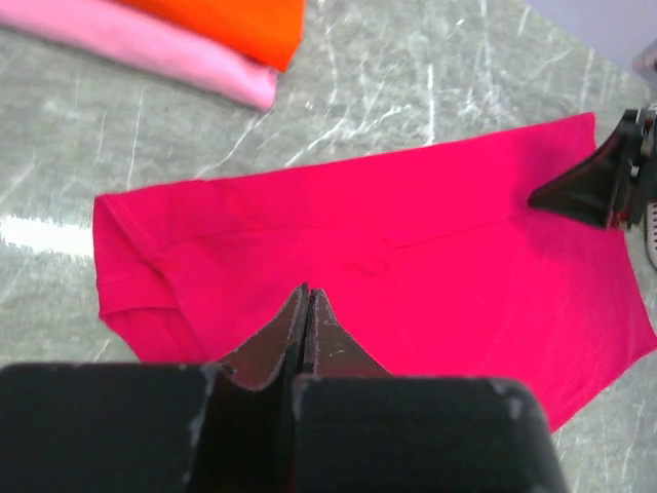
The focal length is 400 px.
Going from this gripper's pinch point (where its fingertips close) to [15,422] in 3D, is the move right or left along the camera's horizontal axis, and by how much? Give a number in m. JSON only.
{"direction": "left", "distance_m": 0.018}

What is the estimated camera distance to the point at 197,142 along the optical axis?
12.68 inches

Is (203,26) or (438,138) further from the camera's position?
(438,138)

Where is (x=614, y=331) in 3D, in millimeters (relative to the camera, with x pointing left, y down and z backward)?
(-397, 113, -549)

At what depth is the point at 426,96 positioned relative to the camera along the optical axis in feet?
1.458

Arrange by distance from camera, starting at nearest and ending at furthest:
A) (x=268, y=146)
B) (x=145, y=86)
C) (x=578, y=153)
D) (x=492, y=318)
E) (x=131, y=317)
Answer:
(x=131, y=317) → (x=145, y=86) → (x=268, y=146) → (x=492, y=318) → (x=578, y=153)

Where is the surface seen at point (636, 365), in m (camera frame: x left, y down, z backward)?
(-0.444, 0.166, -0.569)

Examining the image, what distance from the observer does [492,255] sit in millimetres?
455

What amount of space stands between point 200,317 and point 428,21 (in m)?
0.413

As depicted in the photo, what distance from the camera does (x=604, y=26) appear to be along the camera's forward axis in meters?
0.585

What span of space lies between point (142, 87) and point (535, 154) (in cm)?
46.1

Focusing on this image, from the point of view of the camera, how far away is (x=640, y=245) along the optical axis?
0.610 m

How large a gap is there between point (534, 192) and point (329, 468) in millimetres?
465

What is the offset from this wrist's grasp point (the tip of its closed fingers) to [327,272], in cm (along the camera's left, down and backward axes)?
(-0.7, 0.3, -20.5)

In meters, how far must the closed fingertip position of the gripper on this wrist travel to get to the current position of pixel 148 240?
0.190

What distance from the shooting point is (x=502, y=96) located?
50.5 cm

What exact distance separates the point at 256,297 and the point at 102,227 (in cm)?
12.2

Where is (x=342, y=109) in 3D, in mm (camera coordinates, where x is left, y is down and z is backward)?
(-15, -136, -391)

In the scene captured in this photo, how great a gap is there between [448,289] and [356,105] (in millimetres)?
210

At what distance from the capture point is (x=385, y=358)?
1.220ft

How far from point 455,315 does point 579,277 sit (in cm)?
23.0

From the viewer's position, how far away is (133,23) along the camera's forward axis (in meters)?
0.276

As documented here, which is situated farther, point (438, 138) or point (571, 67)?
point (571, 67)

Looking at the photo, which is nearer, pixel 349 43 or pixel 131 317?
pixel 131 317

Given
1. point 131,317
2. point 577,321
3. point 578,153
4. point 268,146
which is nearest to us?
point 131,317

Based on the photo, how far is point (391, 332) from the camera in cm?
37.8

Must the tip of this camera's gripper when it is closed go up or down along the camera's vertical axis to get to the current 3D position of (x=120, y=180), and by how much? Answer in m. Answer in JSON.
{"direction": "up", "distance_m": 0.068}
